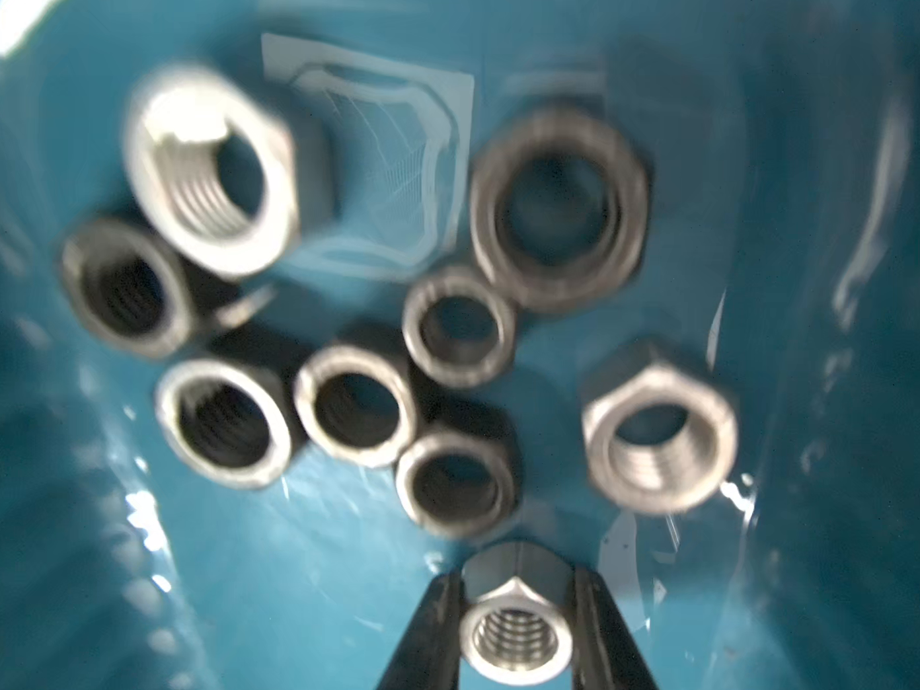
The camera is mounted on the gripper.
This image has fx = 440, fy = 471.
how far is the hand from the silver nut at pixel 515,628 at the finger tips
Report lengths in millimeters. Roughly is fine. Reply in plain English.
Approximately 6mm.
